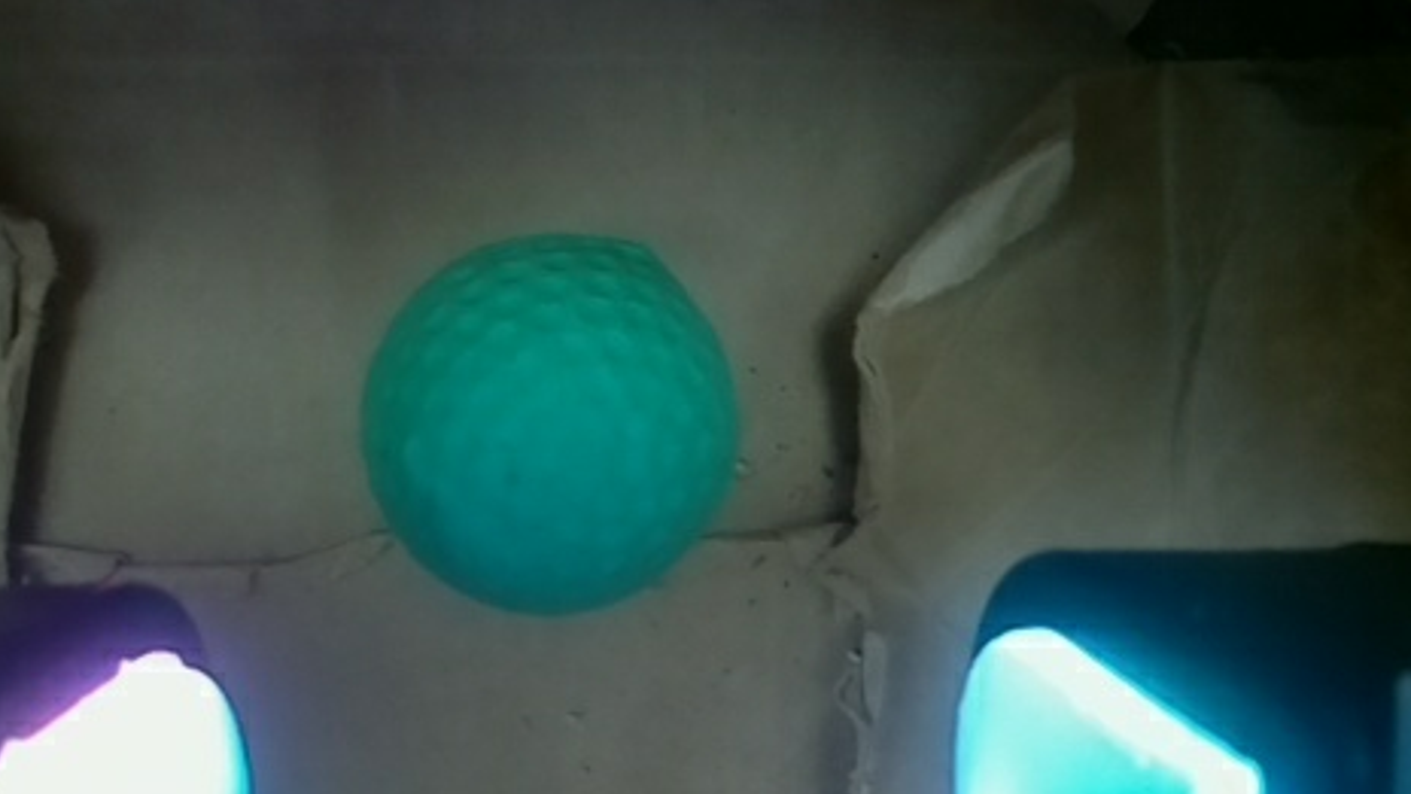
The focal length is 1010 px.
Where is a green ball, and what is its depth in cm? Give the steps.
Position in the image: (548, 397)
Edges: (466, 257), (634, 591)
Apparent span = sqrt((634 - 466)^2 + (591 - 257)^2) = 374 px
Real span: about 3.8 cm
Distance = focal length * real span / apparent span = 1010 * 3.8 / 374 = 10.3 cm
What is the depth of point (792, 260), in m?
0.134
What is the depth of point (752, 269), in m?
0.134
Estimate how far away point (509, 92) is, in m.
0.128
